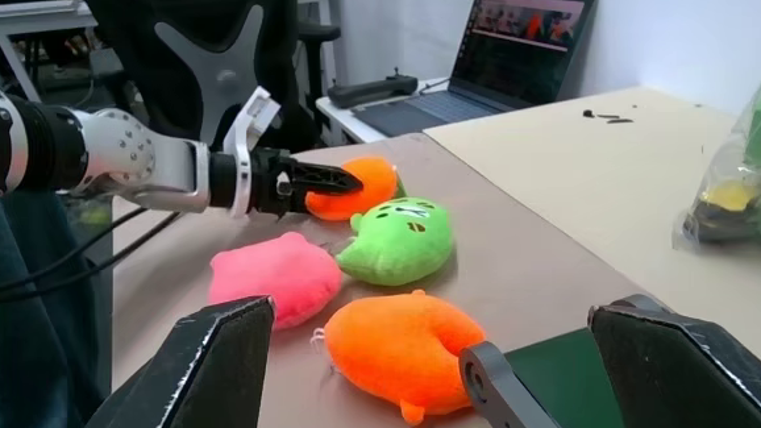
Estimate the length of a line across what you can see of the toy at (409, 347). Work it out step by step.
Actual size ≈ 7.4 cm
Edge pixels: (375, 396), (443, 302)
Apparent size = √((443 - 375)² + (396 - 302)²) = 116 px
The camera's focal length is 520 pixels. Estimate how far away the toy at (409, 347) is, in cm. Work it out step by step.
Distance from the camera = focal length × actual size / apparent size = 520 × 7.4 / 116 = 33.2 cm
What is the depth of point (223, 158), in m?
0.454
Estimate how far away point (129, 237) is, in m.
0.495
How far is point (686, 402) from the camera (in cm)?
7.2
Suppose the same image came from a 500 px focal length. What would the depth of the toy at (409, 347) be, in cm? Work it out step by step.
Distance from the camera = focal length × actual size / apparent size = 500 × 7.4 / 116 = 31.9 cm
